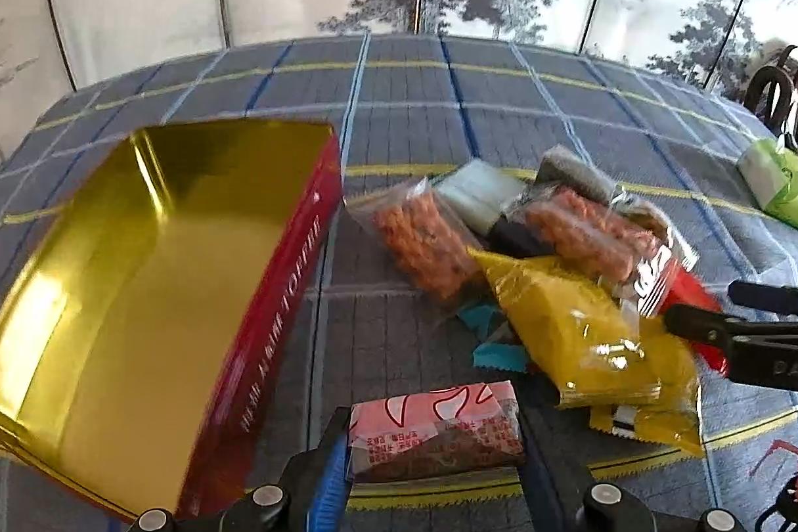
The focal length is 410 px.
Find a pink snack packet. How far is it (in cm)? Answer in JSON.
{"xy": [437, 436], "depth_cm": 10.8}
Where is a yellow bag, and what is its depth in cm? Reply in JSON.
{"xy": [578, 328], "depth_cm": 16.1}
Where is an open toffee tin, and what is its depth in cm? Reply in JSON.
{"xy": [111, 288], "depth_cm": 20.0}
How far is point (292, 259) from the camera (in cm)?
18.4
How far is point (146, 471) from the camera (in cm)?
14.7
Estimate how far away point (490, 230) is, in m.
0.238
